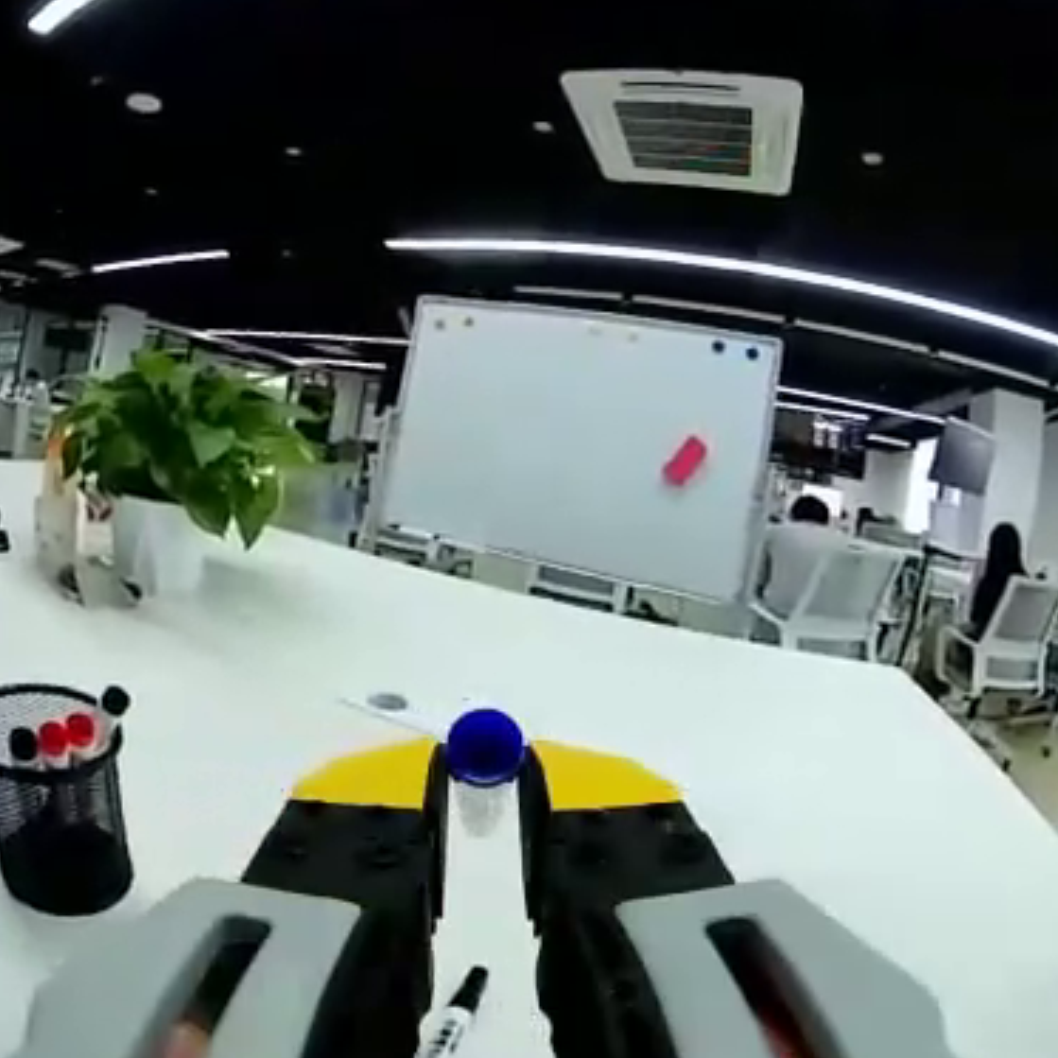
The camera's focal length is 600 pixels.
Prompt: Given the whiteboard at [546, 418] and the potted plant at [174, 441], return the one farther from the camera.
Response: whiteboard

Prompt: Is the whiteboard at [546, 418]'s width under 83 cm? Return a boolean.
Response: true

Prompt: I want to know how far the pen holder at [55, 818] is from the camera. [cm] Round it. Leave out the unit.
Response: 19

